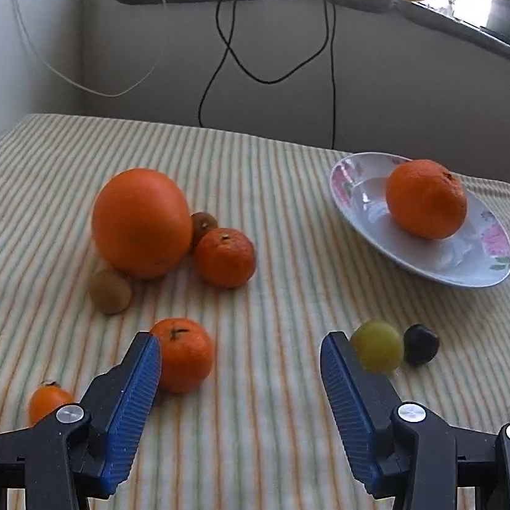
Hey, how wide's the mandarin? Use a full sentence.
The true width of the mandarin is 0.039 m.
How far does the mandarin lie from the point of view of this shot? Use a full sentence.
The mandarin sits 0.228 m from the camera.
